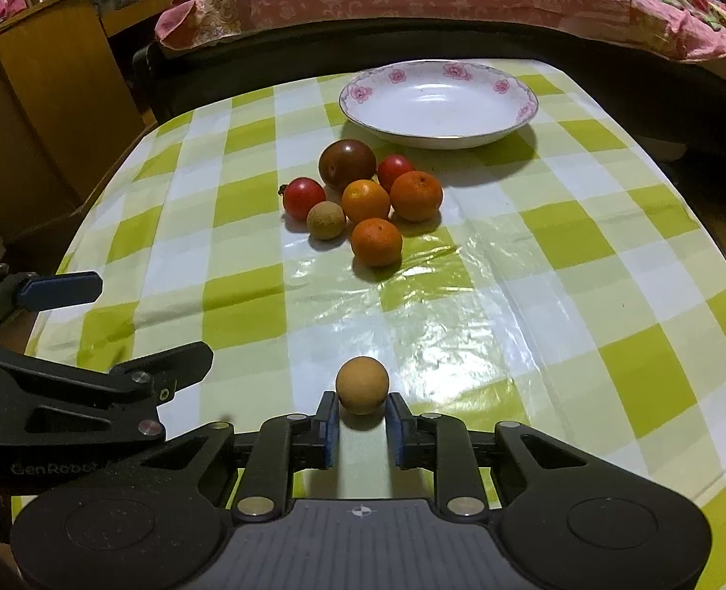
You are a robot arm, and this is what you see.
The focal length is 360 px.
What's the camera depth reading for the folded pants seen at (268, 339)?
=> I don't see any folded pants in this image.
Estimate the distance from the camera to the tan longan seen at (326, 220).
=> Approximately 8.9 inches
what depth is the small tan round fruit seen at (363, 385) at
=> Approximately 5.6 inches
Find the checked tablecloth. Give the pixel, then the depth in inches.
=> (531, 312), 7.3 inches
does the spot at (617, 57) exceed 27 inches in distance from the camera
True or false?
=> False
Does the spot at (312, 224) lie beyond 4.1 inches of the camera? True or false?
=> True
